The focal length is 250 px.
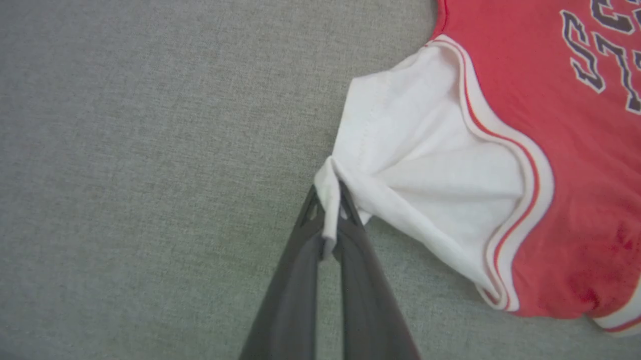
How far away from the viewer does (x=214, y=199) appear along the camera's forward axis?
0.396 feet

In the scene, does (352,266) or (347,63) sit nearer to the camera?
(352,266)

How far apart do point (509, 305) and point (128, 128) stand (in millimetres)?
211

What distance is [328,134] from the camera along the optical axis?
5.15 inches

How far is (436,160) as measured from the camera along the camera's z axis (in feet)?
0.38

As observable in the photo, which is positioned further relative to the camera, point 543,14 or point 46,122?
point 543,14

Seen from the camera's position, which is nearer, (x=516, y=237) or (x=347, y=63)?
(x=516, y=237)

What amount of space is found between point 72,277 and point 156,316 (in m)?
0.05

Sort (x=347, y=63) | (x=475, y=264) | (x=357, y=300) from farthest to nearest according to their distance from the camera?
1. (x=347, y=63)
2. (x=475, y=264)
3. (x=357, y=300)

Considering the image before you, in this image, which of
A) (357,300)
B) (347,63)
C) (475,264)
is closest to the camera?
(357,300)

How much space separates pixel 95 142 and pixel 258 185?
9.1 centimetres

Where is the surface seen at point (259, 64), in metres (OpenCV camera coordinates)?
(-0.035, -0.062, 0.142)

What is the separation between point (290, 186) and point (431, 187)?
0.07 m

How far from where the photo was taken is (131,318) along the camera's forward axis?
107 millimetres

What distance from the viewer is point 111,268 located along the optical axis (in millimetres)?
111

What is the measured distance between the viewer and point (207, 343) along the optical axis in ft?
0.35

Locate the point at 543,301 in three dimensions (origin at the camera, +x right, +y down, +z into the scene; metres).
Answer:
(0.112, 0.066, 0.116)

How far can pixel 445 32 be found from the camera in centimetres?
14.9

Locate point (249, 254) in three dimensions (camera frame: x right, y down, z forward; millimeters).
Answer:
(-33, 40, 116)

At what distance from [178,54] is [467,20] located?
182mm

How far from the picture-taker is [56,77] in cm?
13.8

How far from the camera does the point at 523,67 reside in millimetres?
149

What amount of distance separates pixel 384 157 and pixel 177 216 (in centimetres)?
10.4
